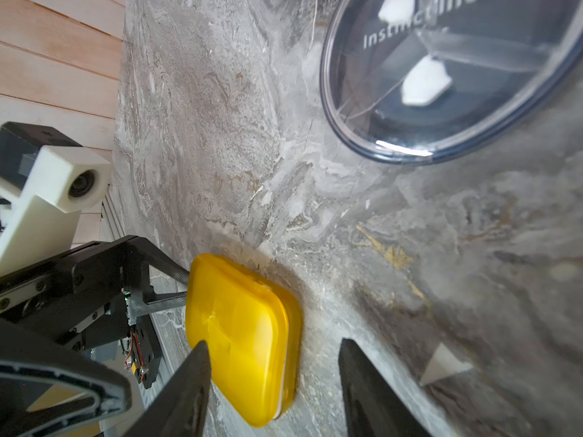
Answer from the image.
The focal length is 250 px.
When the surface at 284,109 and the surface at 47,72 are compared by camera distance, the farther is the surface at 47,72.
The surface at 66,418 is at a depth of 10.3 centimetres.
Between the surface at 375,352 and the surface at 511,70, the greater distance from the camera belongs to the surface at 375,352.
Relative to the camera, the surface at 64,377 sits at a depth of 9.9 centimetres.
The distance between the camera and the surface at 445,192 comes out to 8.9 centimetres.
